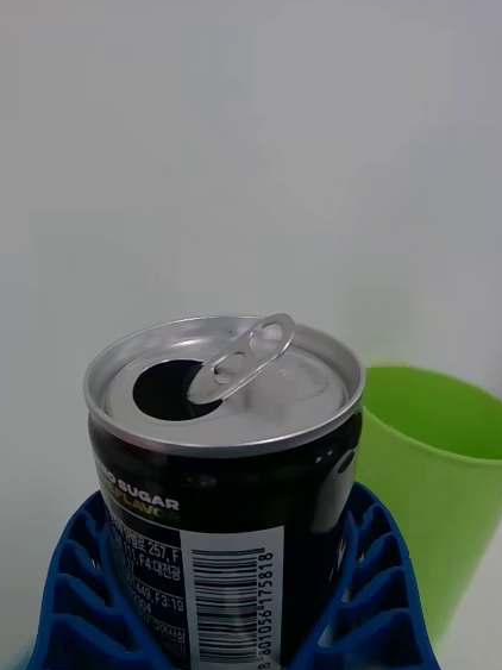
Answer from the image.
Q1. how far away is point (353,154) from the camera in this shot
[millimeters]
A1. 344mm

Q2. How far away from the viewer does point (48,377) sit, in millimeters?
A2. 262mm

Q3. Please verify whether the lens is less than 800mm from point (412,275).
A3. yes

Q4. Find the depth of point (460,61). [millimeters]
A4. 377mm

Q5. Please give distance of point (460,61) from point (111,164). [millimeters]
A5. 309mm

